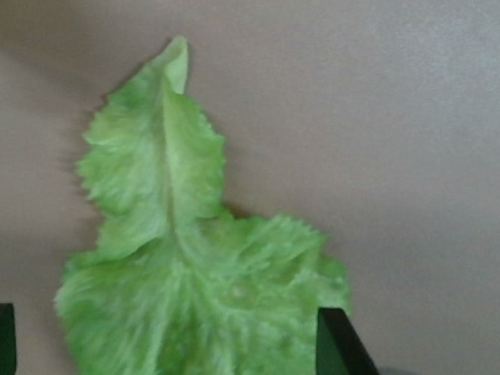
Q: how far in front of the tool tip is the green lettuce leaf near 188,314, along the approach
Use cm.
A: 4.7 cm.
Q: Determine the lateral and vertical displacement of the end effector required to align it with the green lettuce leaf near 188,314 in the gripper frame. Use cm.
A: Right: 0.5 cm, down: 2.2 cm.
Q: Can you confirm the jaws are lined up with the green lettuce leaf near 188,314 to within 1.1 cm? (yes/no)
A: No.
